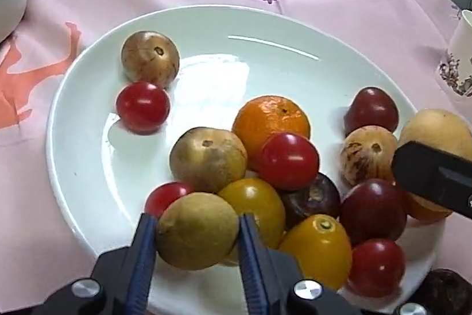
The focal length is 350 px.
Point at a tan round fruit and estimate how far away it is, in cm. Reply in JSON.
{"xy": [200, 228], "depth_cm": 10.9}
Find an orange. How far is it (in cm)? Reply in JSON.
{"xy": [263, 116], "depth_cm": 19.2}
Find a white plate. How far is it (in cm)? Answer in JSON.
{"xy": [238, 54], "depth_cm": 27.6}
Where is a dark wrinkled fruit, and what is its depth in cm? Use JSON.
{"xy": [445, 293], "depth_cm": 15.3}
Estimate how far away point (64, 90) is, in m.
0.20
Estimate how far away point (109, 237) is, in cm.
15.5
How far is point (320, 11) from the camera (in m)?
0.35
